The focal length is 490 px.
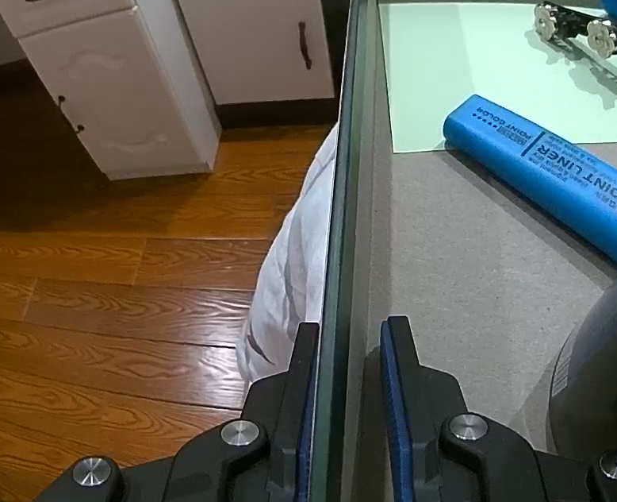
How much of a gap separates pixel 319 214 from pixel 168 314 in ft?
2.819

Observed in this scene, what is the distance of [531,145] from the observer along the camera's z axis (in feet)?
0.465

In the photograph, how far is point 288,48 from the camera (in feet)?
3.279

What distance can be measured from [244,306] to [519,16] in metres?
0.829

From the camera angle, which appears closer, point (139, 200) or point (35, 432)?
point (35, 432)

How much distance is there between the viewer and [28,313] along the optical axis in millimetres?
1032

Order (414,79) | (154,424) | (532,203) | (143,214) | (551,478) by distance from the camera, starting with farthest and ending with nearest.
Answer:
1. (143,214)
2. (154,424)
3. (414,79)
4. (532,203)
5. (551,478)

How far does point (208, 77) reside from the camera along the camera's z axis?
1.083 meters

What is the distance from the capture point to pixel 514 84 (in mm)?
175

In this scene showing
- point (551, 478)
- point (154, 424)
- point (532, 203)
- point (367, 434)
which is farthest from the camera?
point (154, 424)

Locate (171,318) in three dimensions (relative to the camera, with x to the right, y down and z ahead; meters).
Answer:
(-0.281, 0.141, 0.973)

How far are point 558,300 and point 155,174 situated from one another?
1.151 metres

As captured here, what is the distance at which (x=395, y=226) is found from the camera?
0.494ft

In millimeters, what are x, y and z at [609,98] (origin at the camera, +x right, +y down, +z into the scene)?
(121, -60, 163)

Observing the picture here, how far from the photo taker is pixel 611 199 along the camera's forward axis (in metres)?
0.124

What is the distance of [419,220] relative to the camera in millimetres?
150

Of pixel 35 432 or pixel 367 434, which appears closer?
pixel 367 434

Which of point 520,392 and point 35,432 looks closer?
point 520,392

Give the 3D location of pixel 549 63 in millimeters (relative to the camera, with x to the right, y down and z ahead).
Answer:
(102, -79, 178)

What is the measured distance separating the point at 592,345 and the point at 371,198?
0.079 metres

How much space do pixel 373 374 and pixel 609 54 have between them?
0.155 meters

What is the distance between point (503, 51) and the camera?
0.186m

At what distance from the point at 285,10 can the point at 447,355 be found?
3.086ft
